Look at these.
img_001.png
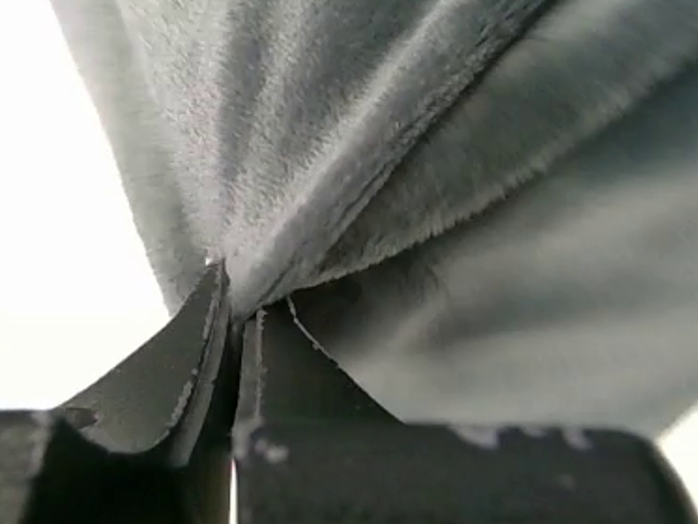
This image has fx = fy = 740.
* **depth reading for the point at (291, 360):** 96mm
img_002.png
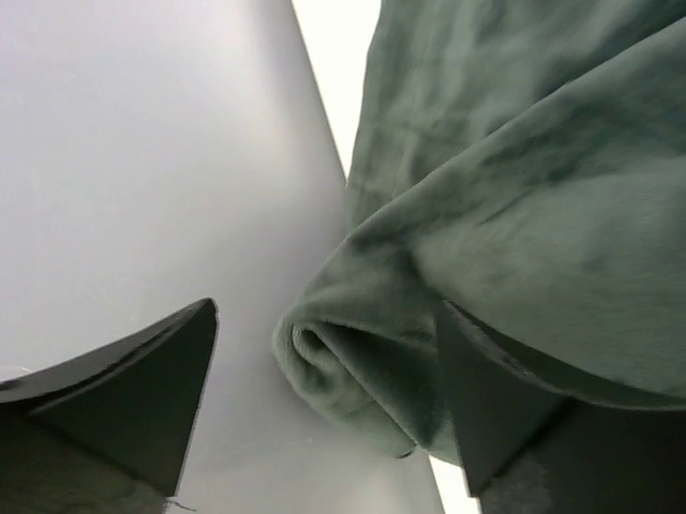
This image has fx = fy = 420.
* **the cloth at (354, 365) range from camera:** 255mm
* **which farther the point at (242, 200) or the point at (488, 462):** The point at (242, 200)
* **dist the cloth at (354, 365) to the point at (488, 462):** 161mm
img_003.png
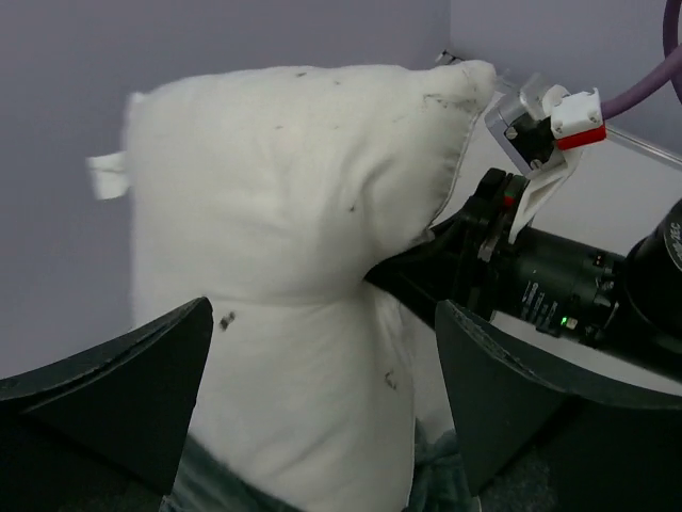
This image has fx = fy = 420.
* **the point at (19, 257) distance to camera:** 532mm
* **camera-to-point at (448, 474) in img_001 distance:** 35mm
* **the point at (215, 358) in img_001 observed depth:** 98mm
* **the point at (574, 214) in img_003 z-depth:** 679mm
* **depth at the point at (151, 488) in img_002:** 101mm
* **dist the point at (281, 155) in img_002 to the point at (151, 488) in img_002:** 281mm
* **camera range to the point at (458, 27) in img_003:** 879mm
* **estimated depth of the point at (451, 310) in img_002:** 134mm
